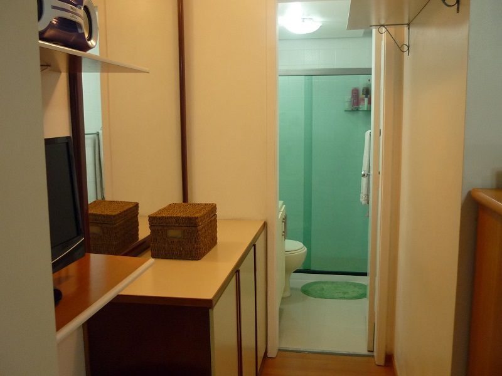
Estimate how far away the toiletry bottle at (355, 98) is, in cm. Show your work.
Edge pixels: (355, 87), (355, 110)
Actual size ≈ 22.2 cm
Size in the image = 110 - 87 = 23 px
Focal length ≈ 480 px
Depth = focal length × actual size / size in the image = 480 × 22.2 / 23 = 463.3 cm
